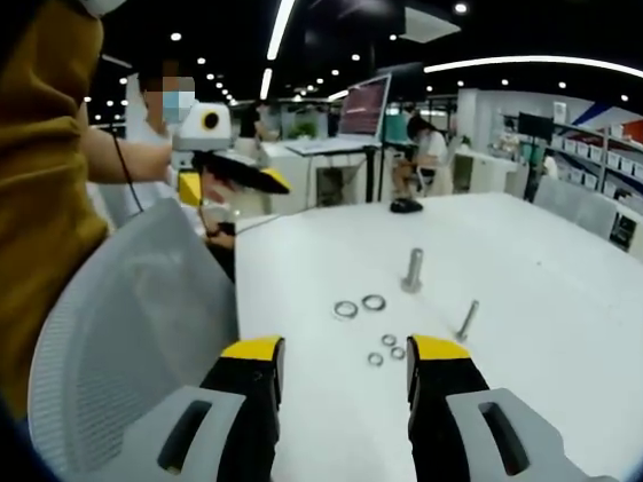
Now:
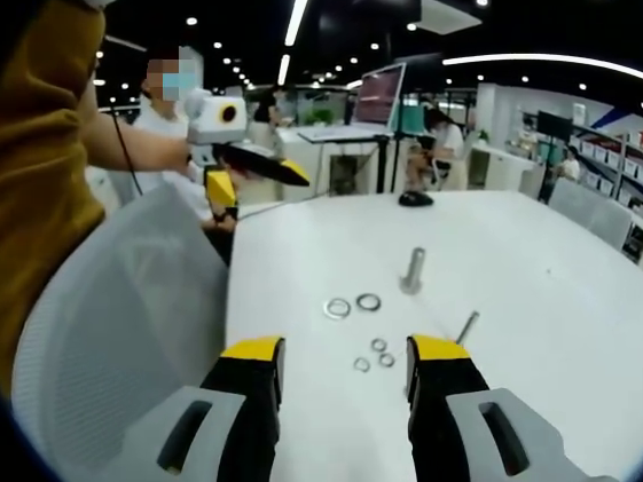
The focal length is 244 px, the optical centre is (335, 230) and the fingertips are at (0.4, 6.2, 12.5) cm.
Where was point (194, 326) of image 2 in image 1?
[200, 343]
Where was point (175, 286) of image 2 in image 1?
[176, 305]
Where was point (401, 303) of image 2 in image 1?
[405, 302]
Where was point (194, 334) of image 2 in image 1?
[201, 350]
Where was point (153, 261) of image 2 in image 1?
[149, 279]
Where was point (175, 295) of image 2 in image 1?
[176, 313]
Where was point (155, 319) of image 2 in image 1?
[159, 336]
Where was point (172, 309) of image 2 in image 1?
[172, 326]
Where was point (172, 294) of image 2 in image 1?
[172, 312]
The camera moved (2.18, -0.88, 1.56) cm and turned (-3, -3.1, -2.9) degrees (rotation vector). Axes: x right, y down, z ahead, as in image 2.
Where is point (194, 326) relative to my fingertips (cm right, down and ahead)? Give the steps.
Match in image 1: (200, 343)
Lens distortion: too large to triangulate
Depth by eye: about 23.9 cm
Right of the camera: about -16.9 cm
Down from the camera: about 11.5 cm
Offset = (right, down, depth) - fingertips = (-16.9, 11.5, 23.9) - (0.4, 6.2, 12.5) = (-17.3, 5.3, 11.4) cm
Would the fingertips close on that exact spot? no
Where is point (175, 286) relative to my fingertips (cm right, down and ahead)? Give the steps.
Match in image 1: (176, 305)
Lens distortion: too large to triangulate
Depth by eye: about 24.4 cm
Right of the camera: about -19.4 cm
Down from the camera: about 6.8 cm
Offset = (right, down, depth) - fingertips = (-19.4, 6.8, 24.4) - (0.4, 6.2, 12.5) = (-19.8, 0.6, 11.9) cm
Would the fingertips close on that exact spot? no
